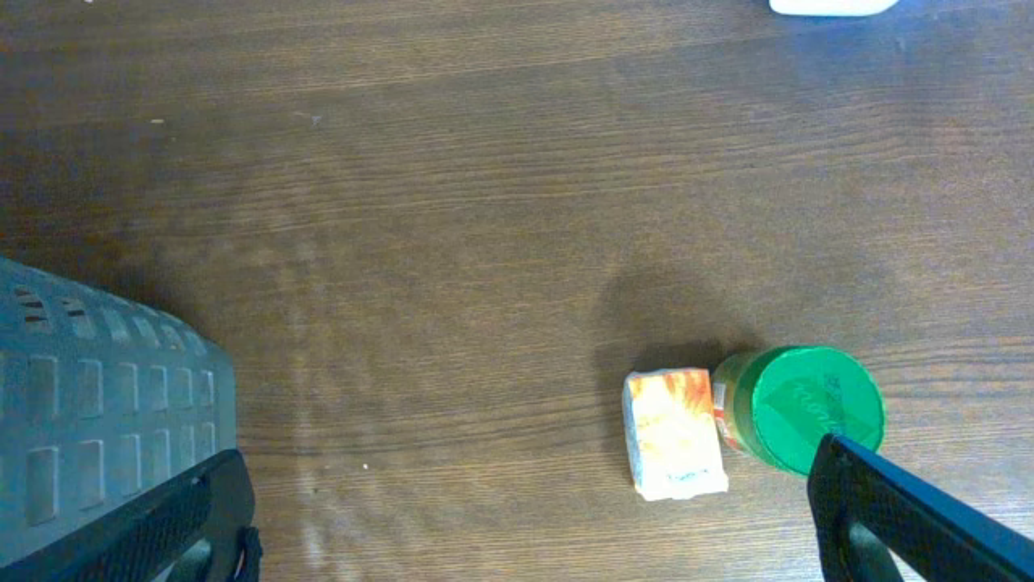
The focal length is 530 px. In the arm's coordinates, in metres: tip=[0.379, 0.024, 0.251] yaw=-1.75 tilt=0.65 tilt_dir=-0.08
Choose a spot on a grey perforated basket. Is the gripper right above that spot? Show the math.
Grey perforated basket: at (117, 382)
Where the gripper would land: (546, 417)
Gap right in the picture ≈ -0.195 m
Gap up in the picture ≈ 0.018 m
Picture right, in the arm's axes = (cos(yaw), sin(yaw)) = (cos(-1.75), sin(-1.75)) = (-0.178, -0.984)
Picture up, in the arm's axes = (-sin(yaw), cos(yaw)) = (0.984, -0.178)
Move = gap right · picture right + gap up · picture up = -0.195 · (-0.178, -0.984) + 0.018 · (0.984, -0.178) = (0.052, 0.189) m
Target = tip + move = (0.379, 0.024) + (0.052, 0.189) = (0.431, 0.213) m
Length of the move = √(0.052² + 0.189²) = 0.196 m
Lined up (within 0.02 m)? 0.196 ≥ 0.02, so no
